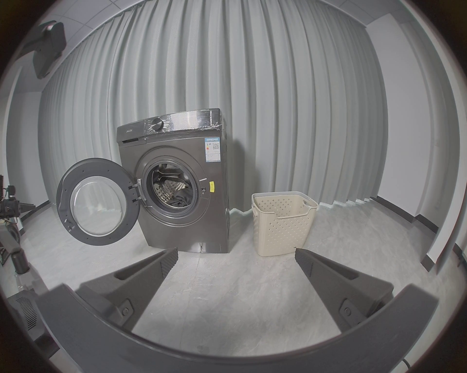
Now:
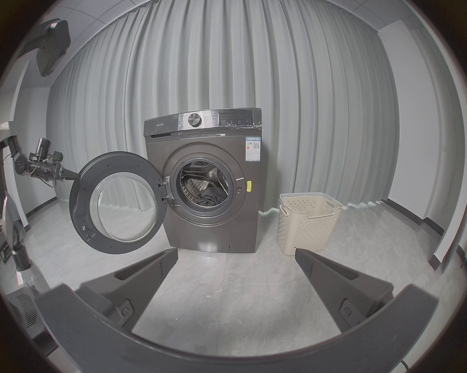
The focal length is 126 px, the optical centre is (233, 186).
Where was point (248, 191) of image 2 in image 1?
[212, 191]
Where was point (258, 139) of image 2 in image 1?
[217, 139]
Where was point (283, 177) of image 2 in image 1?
[261, 176]
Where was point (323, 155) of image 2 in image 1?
[303, 153]
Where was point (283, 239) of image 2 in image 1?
[256, 240]
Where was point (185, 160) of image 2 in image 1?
[152, 163]
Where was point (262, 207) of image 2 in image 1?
[242, 207]
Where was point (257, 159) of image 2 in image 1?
[218, 159]
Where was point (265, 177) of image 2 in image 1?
[243, 177]
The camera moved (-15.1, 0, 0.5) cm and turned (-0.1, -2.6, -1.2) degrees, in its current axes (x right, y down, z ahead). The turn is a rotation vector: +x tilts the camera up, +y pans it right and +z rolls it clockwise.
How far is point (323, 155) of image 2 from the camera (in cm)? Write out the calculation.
Same point in image 1: (303, 153)
Lens distortion: too large to triangulate
Depth ~ 105.6 cm
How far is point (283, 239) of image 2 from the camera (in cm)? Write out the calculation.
Same point in image 1: (256, 240)
Lens distortion: too large to triangulate
Depth ~ 74.9 cm
